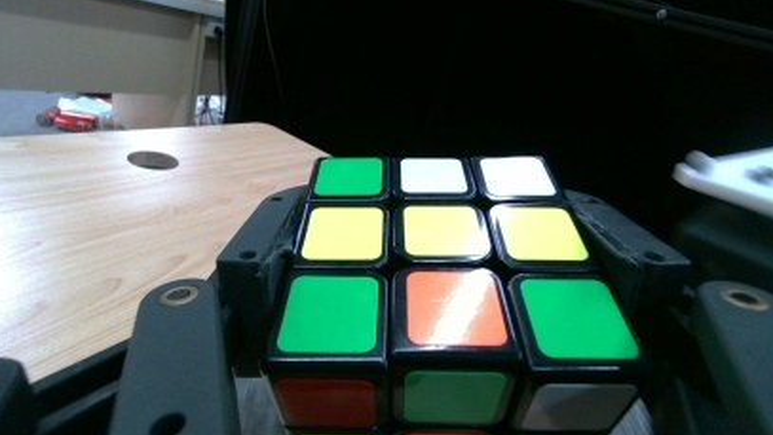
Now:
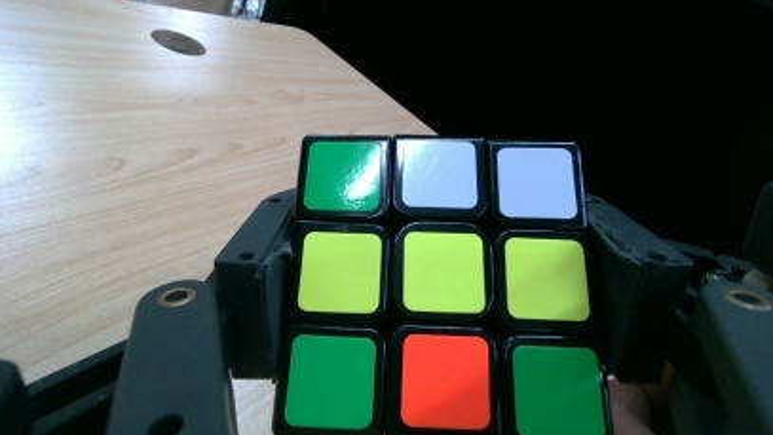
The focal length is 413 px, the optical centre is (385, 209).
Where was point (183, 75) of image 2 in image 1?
[161, 189]
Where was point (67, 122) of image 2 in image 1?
[64, 255]
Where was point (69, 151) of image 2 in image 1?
[69, 281]
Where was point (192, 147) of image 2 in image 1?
[180, 253]
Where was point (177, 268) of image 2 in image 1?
hidden
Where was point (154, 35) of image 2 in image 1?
[130, 158]
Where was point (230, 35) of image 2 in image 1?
[198, 142]
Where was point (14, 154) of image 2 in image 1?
[21, 295]
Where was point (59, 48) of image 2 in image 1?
[47, 189]
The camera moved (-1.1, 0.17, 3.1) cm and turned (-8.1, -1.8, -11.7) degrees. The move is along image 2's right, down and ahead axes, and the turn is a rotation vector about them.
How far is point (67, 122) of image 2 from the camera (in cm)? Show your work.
Match in image 1: (64, 255)
Lens distortion: small
With the camera's turn undone = (64, 255) rotated by (8.1, 1.8, 11.7) degrees = (86, 133)
Shift in x = 86 − 67 = 19 px
Pixels from centre = 86 − 385 = -299 px
Depth = (focal length × move right − pixels from centre × move ahead) ÷ shift = (413 × (-1.1) − (-299) × 3.1) ÷ 19 = (-454.3 − (-926.9)) ÷ 19 = 472.6 ÷ 19 = 24.9 cm
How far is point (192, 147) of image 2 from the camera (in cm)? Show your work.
Match in image 1: (180, 253)
Lens distortion: small
With the camera's turn undone = (180, 253) rotated by (8.1, 1.8, 11.7) degrees = (197, 154)
Shift in y = 154 − 147 = 7 px, too small to triangulate
Estimated depth ≈ 29.1 cm
